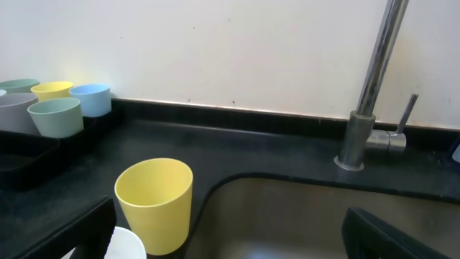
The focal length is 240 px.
If the green cup at <54, 114> should be pushed away from the yellow cup at <154, 183>, do the fingers go on its left or right side in the camera image?
right
So that the arms' paths don't cross, which object should the right-hand arm in the image handle, the yellow cup at <154, 183> or the green cup at <54, 114>?
the yellow cup
With the camera turning leftward, would whatever is at the centre of the current view leave the shot later or earlier than the tap at <363, 137>?
later
Which way should the gripper drift, right or left, to steer clear of the tap at <363, 137>?
left
Once the picture is rotated 180 degrees, which would have the smaller top-origin y pixel value, the tap at <363, 137> or the yellow cup at <154, 183>?
the yellow cup
